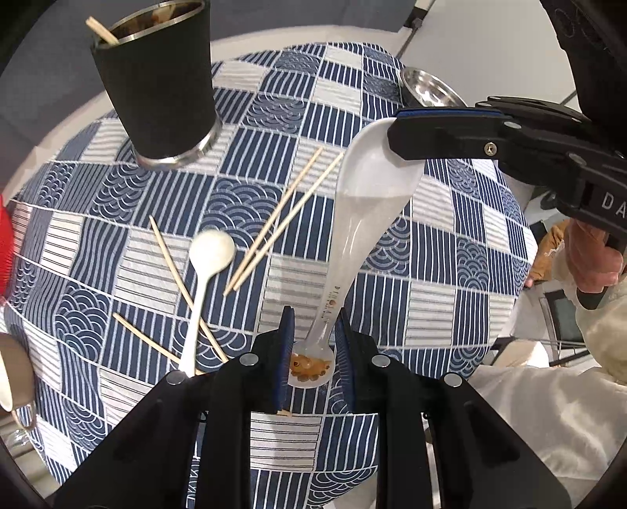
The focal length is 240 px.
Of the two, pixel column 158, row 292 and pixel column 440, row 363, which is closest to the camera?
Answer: Pixel column 158, row 292.
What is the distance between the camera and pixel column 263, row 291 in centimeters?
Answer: 20.8 cm.
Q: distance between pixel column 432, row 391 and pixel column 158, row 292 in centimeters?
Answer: 21.6 cm.
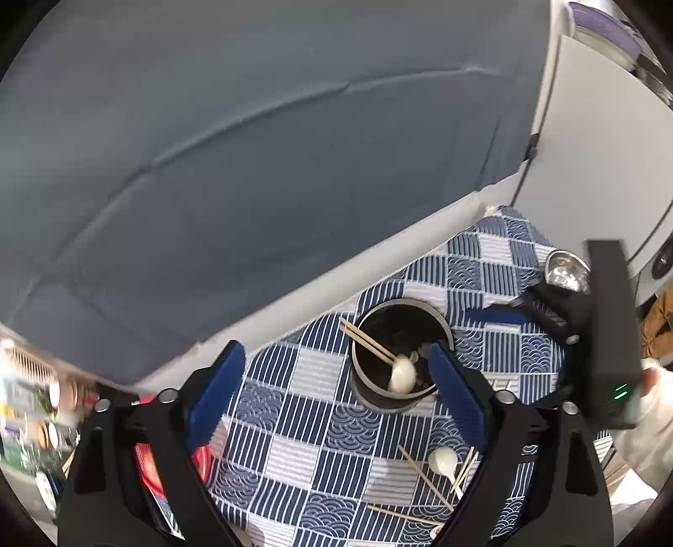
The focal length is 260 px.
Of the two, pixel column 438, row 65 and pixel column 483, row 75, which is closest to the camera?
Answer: Pixel column 438, row 65.
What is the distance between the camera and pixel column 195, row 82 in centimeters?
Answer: 14.5 cm.
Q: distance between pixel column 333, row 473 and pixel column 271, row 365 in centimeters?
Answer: 19.5 cm.
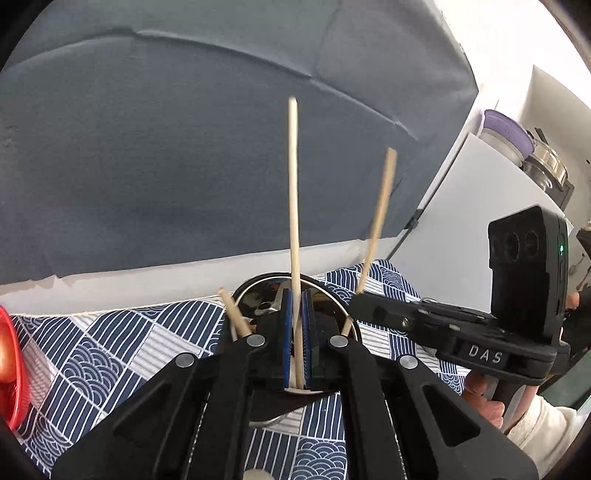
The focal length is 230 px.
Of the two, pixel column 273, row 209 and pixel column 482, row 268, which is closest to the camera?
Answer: Pixel column 273, row 209.
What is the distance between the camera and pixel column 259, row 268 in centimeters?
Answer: 40.3 cm.
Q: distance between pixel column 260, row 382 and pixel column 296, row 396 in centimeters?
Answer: 7.0 cm.
